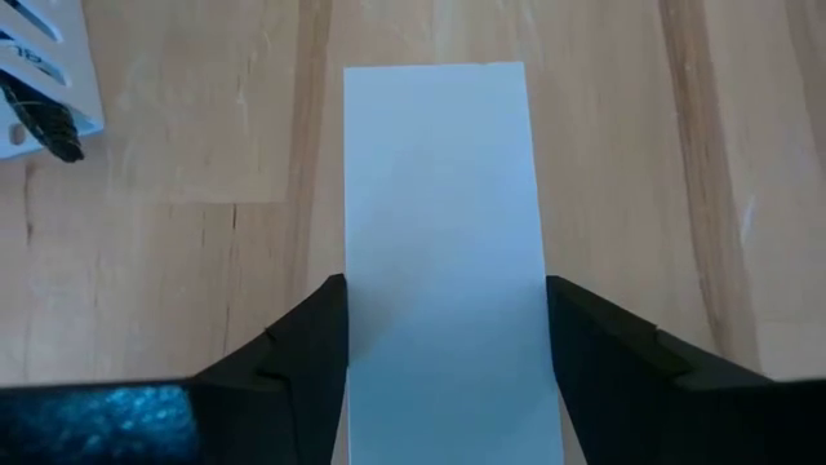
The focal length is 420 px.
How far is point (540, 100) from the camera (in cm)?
12.3
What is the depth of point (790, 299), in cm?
11.1
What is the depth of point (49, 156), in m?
0.12
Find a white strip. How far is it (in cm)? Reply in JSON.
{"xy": [452, 379], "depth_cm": 9.2}
